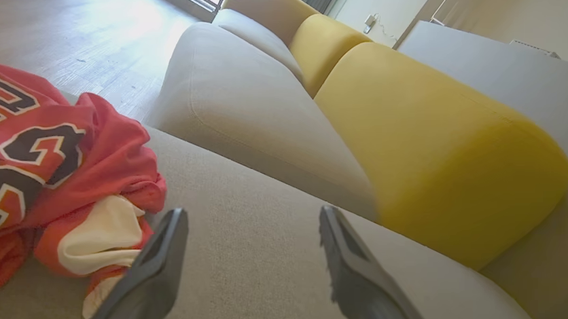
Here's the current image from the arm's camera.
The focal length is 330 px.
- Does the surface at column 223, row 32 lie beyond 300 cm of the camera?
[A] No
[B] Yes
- A
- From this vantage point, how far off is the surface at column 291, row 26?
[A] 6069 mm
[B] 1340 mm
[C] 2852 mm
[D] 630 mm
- C
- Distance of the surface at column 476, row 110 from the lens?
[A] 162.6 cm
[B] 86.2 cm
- B
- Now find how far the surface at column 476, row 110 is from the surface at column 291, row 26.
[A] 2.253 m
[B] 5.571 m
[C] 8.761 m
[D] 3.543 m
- A
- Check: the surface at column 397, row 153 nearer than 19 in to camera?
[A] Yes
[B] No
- B
